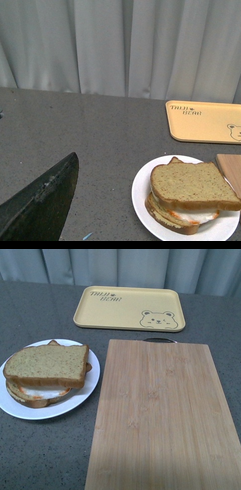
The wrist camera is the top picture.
range to the plate at (142, 188) from gripper tips (cm) ... 30
